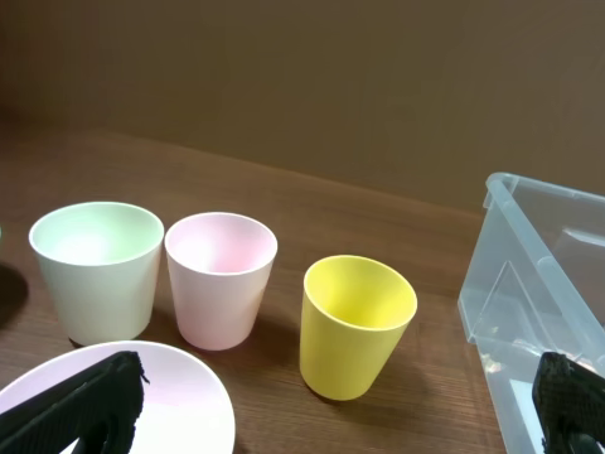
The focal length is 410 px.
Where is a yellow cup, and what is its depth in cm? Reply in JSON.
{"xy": [358, 308], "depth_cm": 31.8}
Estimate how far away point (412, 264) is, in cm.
47.3
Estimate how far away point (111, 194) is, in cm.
46.0
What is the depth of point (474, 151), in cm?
59.0
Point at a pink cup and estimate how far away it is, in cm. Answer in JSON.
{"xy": [221, 245], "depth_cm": 32.2}
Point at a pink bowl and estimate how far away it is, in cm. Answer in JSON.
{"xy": [184, 424], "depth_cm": 23.5}
